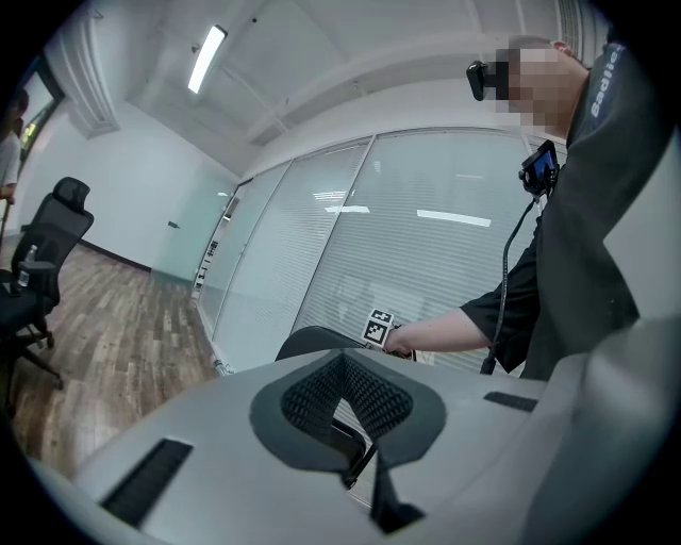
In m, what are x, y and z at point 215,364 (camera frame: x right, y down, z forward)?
(-1.163, 0.843, 1.131)

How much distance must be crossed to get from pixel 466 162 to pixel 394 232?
25.19 inches

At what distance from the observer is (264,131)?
250.8cm

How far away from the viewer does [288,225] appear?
4.127 feet

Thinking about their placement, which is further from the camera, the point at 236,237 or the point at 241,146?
the point at 241,146

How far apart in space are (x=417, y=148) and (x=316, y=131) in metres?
1.614

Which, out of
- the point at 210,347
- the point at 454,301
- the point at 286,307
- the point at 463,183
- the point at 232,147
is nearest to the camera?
the point at 454,301

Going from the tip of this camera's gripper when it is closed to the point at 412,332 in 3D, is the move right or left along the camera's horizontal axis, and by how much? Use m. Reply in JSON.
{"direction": "right", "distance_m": 0.170}

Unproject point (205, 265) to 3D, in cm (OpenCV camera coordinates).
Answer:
(-285.3, -16.2, 277.6)

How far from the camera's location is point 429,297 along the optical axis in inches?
24.18

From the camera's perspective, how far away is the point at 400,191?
83.2cm

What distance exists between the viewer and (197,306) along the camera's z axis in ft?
6.626

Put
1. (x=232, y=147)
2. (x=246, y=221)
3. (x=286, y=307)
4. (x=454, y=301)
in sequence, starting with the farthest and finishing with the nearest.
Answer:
(x=232, y=147), (x=246, y=221), (x=286, y=307), (x=454, y=301)

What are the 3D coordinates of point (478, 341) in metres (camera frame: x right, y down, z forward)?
(0.291, 0.145, 0.266)

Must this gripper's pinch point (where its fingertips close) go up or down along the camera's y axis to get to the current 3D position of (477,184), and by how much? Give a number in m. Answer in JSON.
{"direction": "up", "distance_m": 0.514}

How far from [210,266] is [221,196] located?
1.679m

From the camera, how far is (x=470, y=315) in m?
0.289

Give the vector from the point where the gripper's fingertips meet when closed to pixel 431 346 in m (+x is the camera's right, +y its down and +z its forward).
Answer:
(0.208, 0.124, 0.229)

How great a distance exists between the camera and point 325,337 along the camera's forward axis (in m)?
0.522

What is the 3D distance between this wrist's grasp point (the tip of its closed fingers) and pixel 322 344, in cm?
45.3

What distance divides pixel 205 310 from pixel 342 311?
2119mm

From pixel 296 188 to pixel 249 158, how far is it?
289.7 centimetres

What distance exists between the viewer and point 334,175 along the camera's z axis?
1.177 meters

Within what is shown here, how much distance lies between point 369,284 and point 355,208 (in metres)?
0.503

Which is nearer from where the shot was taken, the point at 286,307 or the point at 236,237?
the point at 286,307

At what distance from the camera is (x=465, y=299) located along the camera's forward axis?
0.538 meters

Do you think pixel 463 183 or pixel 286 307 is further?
pixel 286 307
